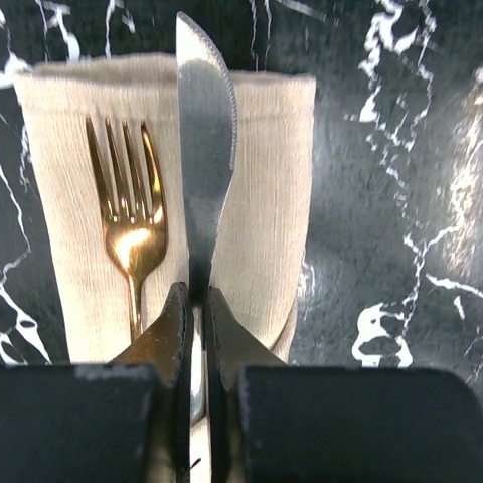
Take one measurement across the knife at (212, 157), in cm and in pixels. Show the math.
Real size ≈ 1.5 cm
Endpoints: (181, 159), (234, 156)
Apparent size = √((234 - 181)² + (159 - 156)²) = 53 px
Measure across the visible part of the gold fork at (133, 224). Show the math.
Real size ≈ 2.3 cm
Endpoints: (103, 230), (166, 219)
Apparent size = √((166 - 103)² + (230 - 219)²) = 64 px
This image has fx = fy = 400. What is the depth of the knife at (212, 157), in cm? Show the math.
Distance = focal length · real size / apparent size = 400 · 1.5 / 53 = 11.3 cm
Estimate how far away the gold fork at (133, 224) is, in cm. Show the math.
Distance = focal length · real size / apparent size = 400 · 2.3 / 64 = 14.4 cm
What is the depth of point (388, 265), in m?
0.157
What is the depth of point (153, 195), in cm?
13.4
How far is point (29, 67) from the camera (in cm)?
13.9
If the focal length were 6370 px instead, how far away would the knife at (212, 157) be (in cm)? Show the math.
Distance = focal length · real size / apparent size = 6370 · 1.5 / 53 = 180.3 cm
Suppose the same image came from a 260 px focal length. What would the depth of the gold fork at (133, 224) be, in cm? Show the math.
Distance = focal length · real size / apparent size = 260 · 2.3 / 64 = 9.3 cm
